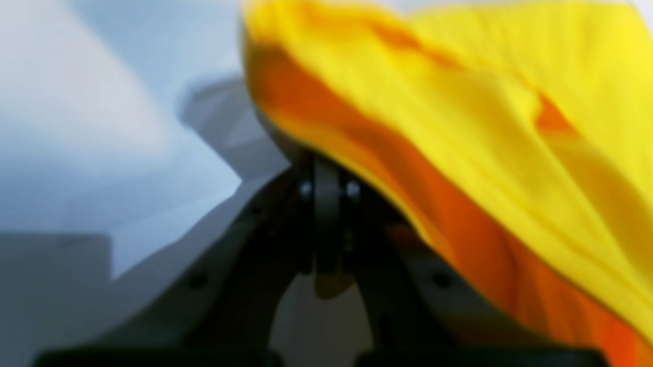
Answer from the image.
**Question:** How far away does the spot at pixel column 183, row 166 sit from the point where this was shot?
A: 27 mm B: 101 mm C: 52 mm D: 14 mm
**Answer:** B

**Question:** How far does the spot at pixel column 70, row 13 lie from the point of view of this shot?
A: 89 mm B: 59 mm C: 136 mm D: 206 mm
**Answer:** A

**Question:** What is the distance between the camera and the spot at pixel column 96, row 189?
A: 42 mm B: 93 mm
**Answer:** B

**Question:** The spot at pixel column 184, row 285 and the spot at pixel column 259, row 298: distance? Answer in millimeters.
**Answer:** 21 mm

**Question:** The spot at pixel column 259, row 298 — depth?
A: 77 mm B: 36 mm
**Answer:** A

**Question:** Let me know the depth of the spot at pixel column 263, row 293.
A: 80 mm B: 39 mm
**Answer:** A

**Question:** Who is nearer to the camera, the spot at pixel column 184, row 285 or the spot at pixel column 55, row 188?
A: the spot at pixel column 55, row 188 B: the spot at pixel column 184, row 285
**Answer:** B

